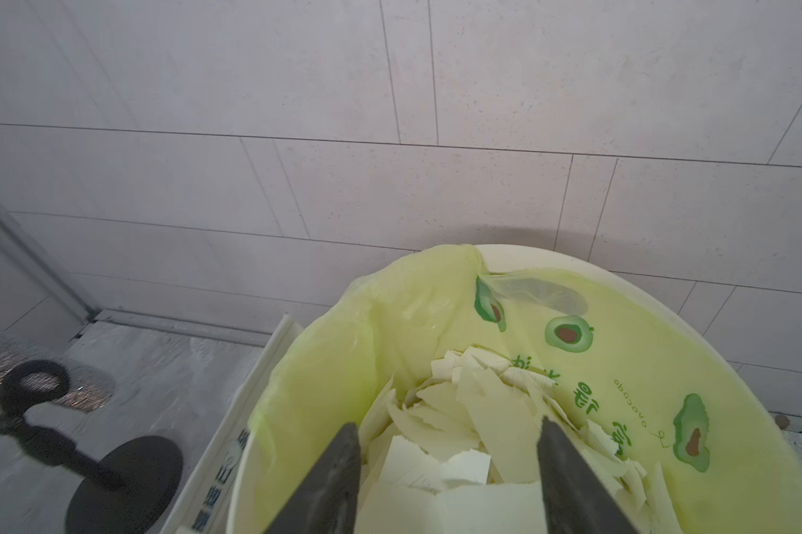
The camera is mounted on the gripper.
From the hand's current position, the yellow-green liner at <588, 336> is to the right.
The camera is separated from the yellow-green liner at <588, 336> by twenty-eight centimetres.
